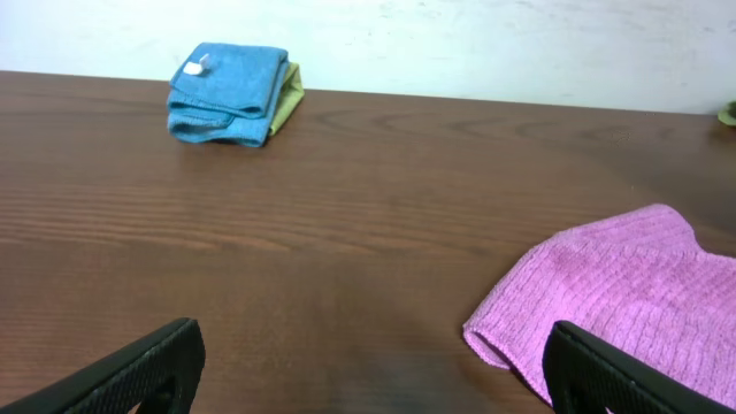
- sideways move needed to align with the cloth near (223, 99) in cm? Digits only. Use signs: + is right.
= -17.1
- How far must you still advance to be level with the cloth near (223, 99) in cm? Digits only.
= 37.4
